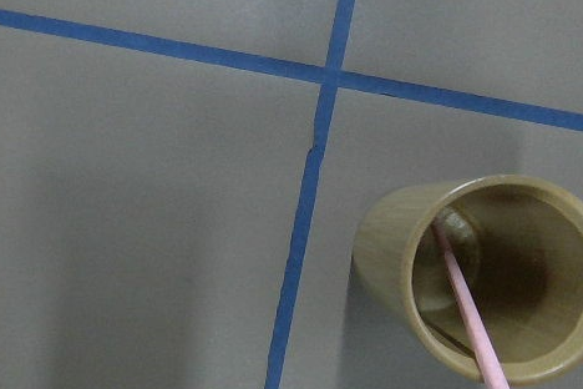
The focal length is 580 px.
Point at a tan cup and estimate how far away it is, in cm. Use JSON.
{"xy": [389, 256], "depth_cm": 24.9}
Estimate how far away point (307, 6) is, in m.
0.352
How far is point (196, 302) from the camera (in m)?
0.355
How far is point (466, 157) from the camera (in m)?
0.349
